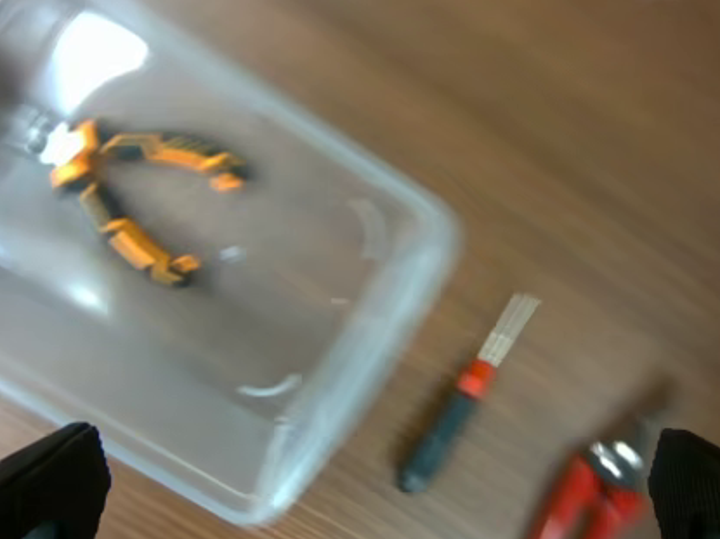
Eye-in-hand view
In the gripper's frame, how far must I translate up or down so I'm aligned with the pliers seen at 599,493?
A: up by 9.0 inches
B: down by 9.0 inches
B

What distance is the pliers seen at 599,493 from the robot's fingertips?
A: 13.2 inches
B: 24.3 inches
A

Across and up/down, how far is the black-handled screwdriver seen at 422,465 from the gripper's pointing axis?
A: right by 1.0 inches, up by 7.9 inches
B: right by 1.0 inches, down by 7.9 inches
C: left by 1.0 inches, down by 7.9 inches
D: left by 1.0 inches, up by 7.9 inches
B

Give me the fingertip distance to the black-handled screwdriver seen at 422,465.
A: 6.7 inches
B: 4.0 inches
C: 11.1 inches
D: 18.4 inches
C

